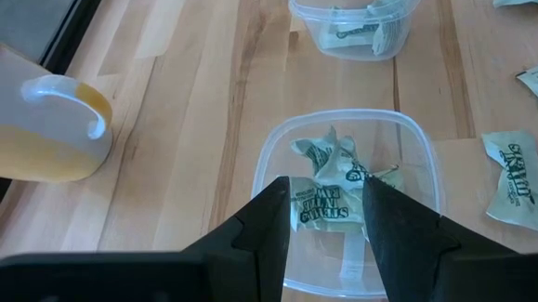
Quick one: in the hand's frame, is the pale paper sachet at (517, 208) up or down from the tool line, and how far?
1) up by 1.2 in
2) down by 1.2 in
2
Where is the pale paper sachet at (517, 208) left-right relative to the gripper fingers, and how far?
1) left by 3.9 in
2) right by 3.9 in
2
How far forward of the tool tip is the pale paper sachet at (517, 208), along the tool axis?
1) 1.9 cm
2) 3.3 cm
2
